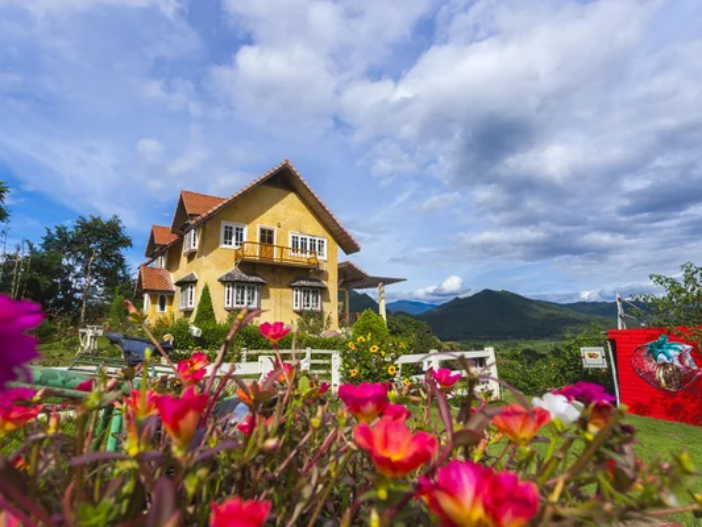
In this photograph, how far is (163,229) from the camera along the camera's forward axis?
853 inches

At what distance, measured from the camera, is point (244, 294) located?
639 inches

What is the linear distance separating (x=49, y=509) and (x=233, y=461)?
0.24 meters

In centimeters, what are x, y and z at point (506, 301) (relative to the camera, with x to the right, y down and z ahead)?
(2338, 570, 6074)

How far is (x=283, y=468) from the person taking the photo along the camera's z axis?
0.67 metres

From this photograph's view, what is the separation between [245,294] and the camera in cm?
1622

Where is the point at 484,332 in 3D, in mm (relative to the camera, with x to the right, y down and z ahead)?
(15965, 8364, 48397)

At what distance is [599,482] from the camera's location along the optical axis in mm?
529

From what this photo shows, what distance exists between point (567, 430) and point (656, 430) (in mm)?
8363

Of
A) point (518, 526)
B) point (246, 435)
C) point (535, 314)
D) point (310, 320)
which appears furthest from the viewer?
point (535, 314)

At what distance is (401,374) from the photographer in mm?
7177

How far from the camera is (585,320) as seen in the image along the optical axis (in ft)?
132

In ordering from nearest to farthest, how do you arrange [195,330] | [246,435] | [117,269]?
[246,435] → [195,330] → [117,269]

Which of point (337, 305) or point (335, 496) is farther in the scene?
point (337, 305)

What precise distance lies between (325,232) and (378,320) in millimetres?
6979

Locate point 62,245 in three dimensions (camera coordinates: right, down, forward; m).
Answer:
(-23.84, -1.46, 31.80)

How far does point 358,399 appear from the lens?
2.19 feet

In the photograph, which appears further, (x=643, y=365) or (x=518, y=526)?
(x=643, y=365)

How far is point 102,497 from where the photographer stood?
0.51 m

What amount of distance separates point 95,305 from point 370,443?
33915 mm

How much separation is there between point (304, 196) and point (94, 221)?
24.0 metres

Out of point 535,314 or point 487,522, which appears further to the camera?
point 535,314

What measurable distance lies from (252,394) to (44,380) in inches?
22.5
